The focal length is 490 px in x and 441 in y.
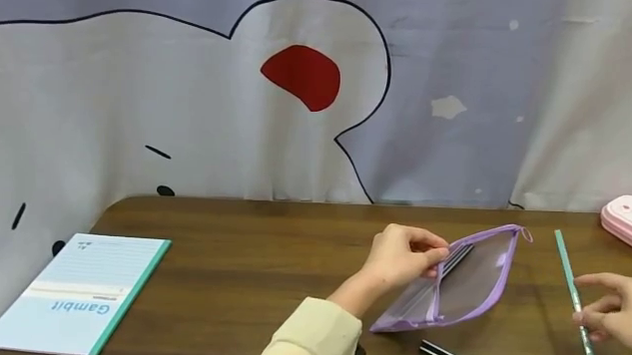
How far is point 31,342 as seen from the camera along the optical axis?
1.951ft

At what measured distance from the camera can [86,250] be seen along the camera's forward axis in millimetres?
738

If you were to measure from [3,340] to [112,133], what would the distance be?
1.093 feet

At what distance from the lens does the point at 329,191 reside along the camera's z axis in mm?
794

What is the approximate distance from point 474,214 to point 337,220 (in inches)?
8.54

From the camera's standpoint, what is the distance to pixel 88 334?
59.6 centimetres

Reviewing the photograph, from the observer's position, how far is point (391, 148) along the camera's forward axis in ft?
2.367

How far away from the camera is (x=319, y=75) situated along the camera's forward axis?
66.1cm

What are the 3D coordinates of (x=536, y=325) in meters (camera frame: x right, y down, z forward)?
(0.266, 0.196, 0.548)

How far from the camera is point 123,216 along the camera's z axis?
80.8 cm

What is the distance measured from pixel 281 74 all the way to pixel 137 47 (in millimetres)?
189

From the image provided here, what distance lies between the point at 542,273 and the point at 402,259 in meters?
0.274

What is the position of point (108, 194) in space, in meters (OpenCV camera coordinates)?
(-0.327, 0.033, 0.823)

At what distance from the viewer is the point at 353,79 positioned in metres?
0.665

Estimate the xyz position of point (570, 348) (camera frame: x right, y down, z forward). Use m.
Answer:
(0.294, 0.217, 0.517)

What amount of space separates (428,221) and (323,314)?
38.7cm

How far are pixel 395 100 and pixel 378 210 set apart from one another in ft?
0.676

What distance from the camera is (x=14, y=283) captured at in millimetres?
685
